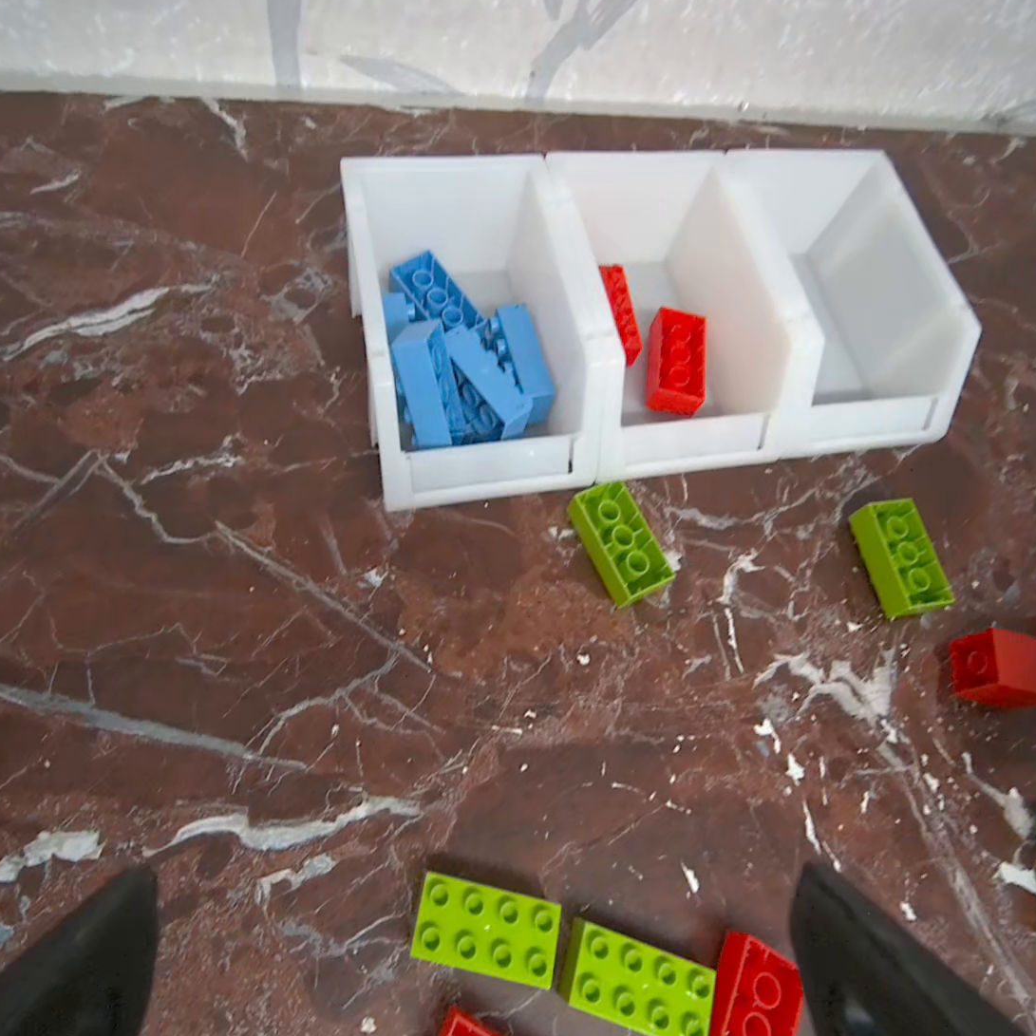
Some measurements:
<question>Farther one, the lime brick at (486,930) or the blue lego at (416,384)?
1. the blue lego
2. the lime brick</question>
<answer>1.</answer>
